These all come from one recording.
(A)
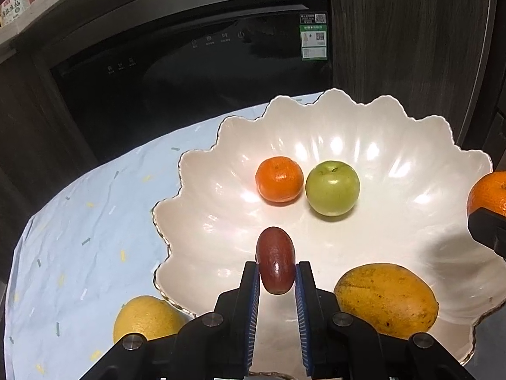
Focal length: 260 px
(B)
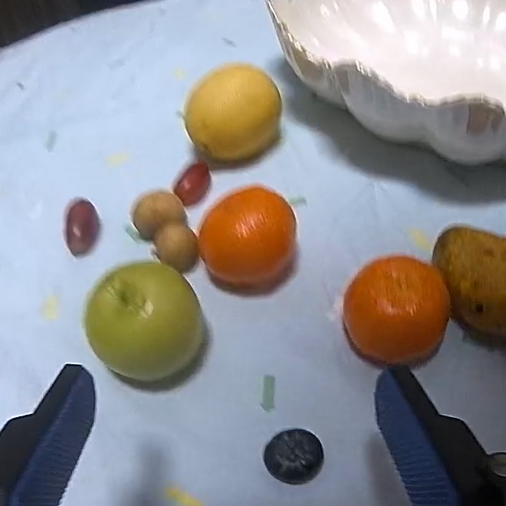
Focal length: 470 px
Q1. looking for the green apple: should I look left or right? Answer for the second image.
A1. Left

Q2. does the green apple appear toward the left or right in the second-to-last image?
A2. Right

